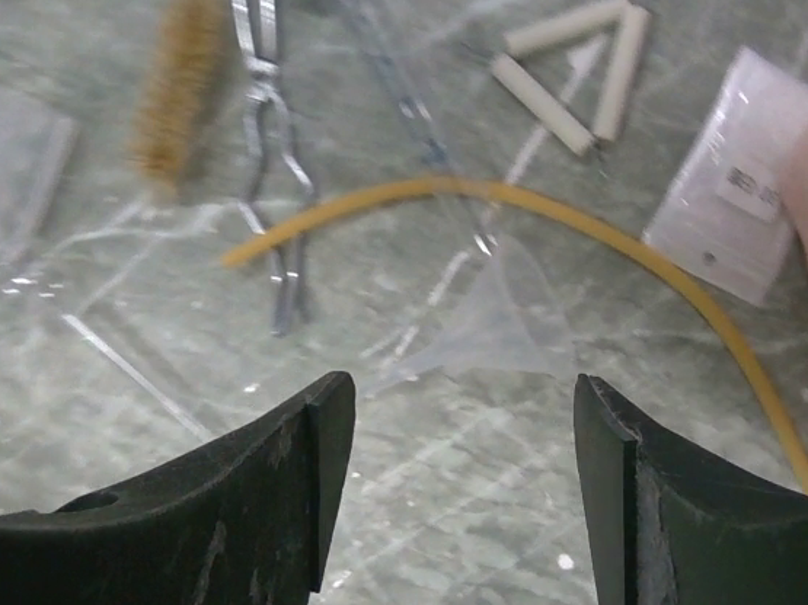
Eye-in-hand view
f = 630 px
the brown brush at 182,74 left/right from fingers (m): 0.130 left
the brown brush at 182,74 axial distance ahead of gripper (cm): 17.8
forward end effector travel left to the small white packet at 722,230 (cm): 12.3
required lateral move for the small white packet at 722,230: right
